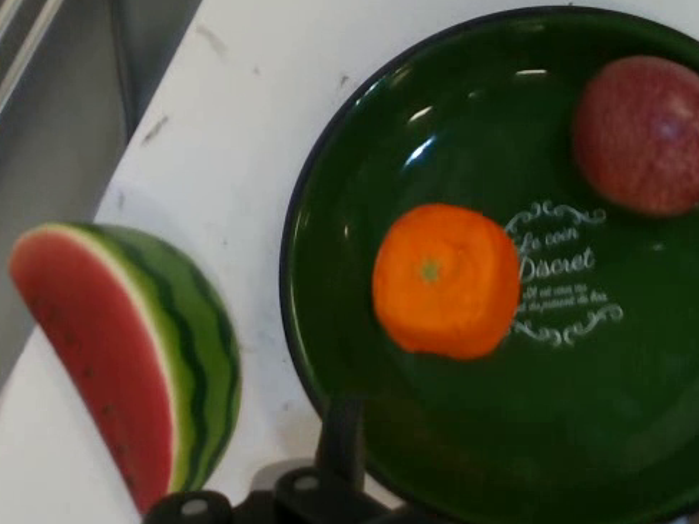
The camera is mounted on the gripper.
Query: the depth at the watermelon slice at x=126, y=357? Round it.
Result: 37 cm.
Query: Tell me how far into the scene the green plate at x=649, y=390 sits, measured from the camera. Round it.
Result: 36 cm.
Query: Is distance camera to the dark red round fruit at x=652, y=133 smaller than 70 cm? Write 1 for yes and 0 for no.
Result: 1
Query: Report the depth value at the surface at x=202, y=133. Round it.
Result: 44 cm.
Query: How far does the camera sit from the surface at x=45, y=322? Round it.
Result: 42 cm.
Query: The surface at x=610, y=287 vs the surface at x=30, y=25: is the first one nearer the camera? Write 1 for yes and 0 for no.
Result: 1
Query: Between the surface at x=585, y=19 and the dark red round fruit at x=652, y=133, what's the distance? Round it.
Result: 7 cm.
